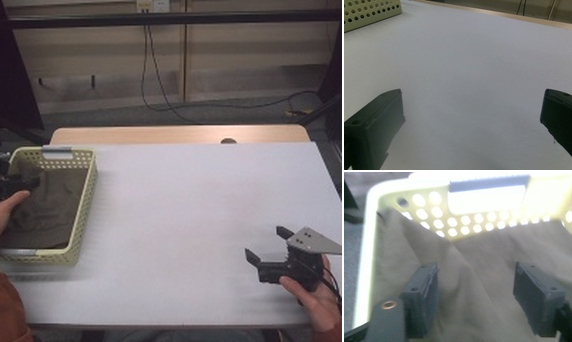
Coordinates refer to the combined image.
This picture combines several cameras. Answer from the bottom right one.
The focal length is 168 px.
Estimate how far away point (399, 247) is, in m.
0.11
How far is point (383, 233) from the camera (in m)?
0.12
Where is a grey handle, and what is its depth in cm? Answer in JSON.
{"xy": [489, 183], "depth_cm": 15.5}
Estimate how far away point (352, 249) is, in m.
0.99
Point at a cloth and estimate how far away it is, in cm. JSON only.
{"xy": [481, 287], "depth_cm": 15.5}
